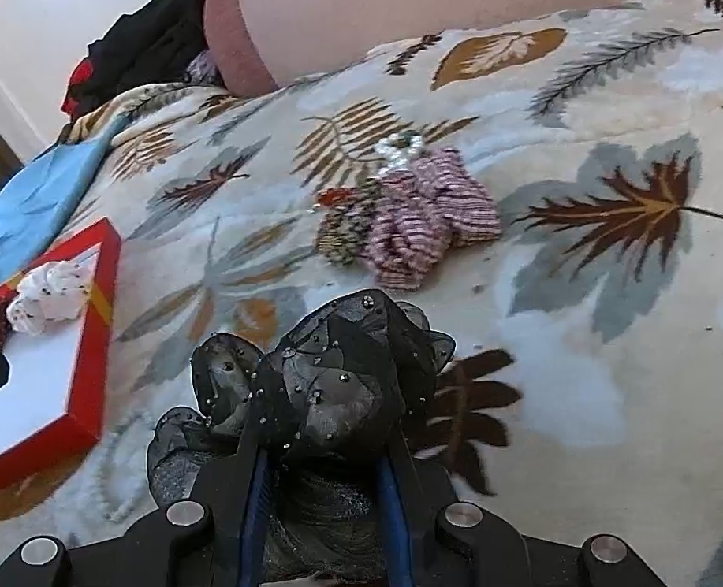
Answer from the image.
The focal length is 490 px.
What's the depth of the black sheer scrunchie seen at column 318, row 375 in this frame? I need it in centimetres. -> 10.1 cm.
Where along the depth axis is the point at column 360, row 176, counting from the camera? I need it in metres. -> 0.362 m.
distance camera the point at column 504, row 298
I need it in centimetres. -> 22.9 cm.
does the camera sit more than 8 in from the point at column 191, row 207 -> Yep.
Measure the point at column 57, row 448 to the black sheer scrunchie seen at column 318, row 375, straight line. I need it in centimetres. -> 24.2 cm.
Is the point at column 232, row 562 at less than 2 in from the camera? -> Nope.
